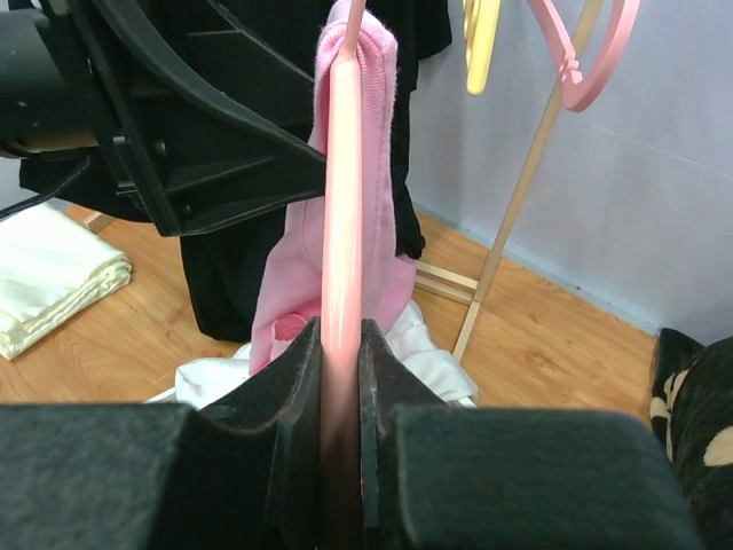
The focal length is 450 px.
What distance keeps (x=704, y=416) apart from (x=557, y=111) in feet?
1.044

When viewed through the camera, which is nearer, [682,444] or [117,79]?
[117,79]

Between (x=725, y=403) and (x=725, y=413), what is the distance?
0.012 meters

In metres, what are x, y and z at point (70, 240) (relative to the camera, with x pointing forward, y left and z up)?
(0.664, 0.440, 0.048)

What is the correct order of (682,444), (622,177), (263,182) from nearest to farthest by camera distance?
(263,182) < (682,444) < (622,177)

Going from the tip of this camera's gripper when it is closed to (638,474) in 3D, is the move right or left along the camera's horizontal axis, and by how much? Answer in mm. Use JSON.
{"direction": "right", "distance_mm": 26}

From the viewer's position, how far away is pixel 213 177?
0.185 m

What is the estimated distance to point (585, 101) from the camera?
0.788ft

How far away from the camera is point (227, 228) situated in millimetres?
470

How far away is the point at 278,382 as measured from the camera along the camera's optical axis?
9.1cm

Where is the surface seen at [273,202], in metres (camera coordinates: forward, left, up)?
(0.202, 0.041, 0.032)

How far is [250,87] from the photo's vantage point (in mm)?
237

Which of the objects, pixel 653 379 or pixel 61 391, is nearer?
pixel 61 391

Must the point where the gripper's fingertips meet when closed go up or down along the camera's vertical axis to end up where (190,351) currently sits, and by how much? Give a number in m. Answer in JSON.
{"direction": "down", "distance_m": 0.082}

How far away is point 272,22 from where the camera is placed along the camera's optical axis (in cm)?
38.8

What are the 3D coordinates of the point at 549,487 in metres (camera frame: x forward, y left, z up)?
(0.030, -0.013, -0.015)

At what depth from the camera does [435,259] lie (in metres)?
0.723

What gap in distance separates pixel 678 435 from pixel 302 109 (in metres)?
0.490

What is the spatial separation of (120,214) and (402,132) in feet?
1.146

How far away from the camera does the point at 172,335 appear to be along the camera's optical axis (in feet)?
1.918

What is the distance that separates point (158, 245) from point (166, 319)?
0.151 meters

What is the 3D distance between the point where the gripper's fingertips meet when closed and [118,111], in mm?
112

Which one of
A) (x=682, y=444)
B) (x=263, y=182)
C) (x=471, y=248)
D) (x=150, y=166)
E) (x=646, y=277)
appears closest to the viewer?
(x=150, y=166)

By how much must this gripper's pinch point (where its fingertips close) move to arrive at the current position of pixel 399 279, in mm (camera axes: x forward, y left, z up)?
(370, -48, 11)

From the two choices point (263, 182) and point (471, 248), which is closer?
point (263, 182)

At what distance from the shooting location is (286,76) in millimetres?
238

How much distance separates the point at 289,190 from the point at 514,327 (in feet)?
1.689
